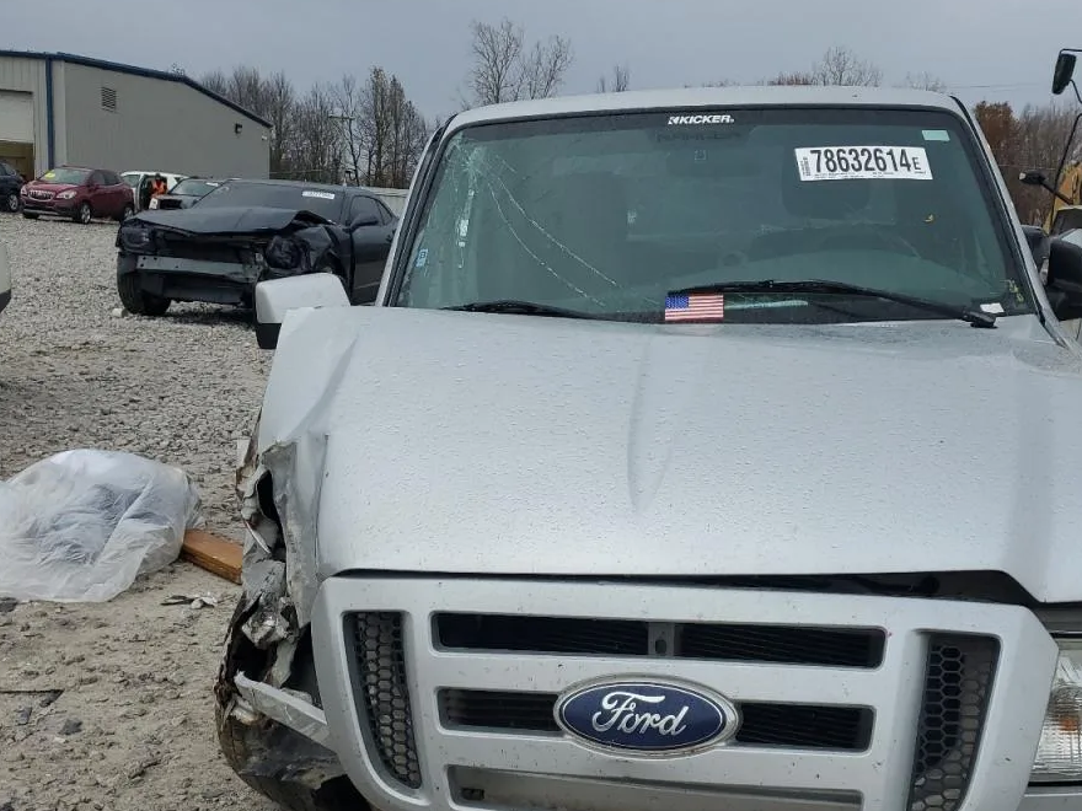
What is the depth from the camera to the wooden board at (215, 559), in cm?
492.6
